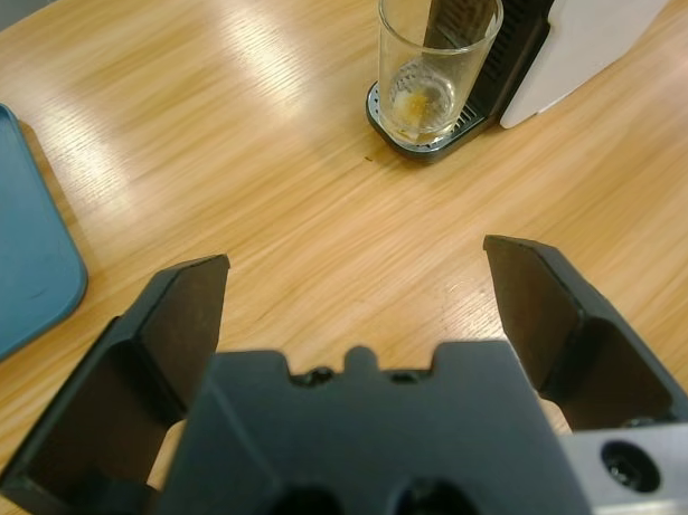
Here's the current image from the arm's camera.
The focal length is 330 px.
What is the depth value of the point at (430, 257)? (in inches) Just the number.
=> 10.4
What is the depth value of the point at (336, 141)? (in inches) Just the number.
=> 12.0
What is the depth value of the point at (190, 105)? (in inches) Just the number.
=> 12.6
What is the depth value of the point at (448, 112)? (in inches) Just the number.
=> 9.5
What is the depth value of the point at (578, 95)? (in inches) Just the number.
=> 12.4
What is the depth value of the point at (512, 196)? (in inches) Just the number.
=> 11.1
